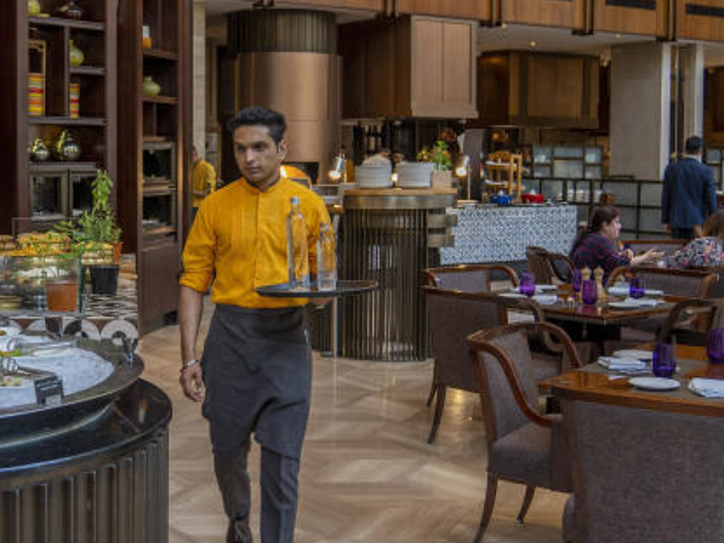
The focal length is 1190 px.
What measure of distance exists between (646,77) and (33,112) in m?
9.94

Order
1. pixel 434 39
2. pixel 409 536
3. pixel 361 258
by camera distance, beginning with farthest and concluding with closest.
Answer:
pixel 434 39 > pixel 361 258 > pixel 409 536

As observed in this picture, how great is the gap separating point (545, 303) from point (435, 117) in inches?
279

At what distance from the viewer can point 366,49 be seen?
1281cm

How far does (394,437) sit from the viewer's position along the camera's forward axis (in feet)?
20.5

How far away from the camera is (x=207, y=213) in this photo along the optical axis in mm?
3614

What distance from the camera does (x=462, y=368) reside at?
19.5 feet

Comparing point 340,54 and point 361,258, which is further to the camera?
point 340,54

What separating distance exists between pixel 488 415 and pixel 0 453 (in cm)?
235

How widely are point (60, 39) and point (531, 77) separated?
35.1 feet

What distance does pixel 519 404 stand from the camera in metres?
4.18

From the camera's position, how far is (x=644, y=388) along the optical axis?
12.2 ft

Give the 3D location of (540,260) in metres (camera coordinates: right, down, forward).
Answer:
(1.14, -0.08, 8.01)

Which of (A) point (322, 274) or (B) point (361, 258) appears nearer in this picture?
(A) point (322, 274)

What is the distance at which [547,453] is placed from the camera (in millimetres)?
4151

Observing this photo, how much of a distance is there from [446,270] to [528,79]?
38.2ft

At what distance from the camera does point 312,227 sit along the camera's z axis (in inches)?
136

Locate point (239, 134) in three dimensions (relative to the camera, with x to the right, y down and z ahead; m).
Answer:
(-0.36, -0.40, 3.47)

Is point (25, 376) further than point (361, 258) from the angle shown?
No

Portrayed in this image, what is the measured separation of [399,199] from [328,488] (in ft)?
12.2

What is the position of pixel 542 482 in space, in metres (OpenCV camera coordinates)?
(0.59, 0.71, 4.12)

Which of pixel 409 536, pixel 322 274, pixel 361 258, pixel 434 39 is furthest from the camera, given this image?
pixel 434 39

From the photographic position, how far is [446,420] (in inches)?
264
